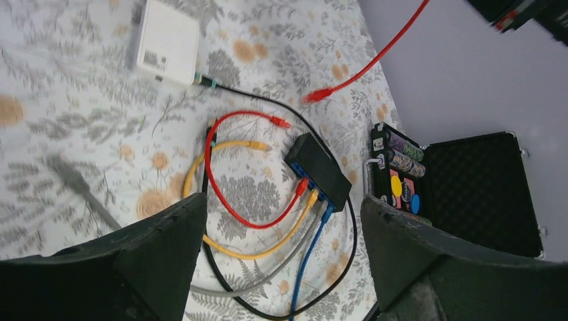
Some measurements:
Operator: Is the small black adapter less than 20 inches from the gripper's fingertips? True or false?
Robot: true
Operator: Checking: how far is the small white box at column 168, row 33 from my camera right now?
Robot: 14.3 inches
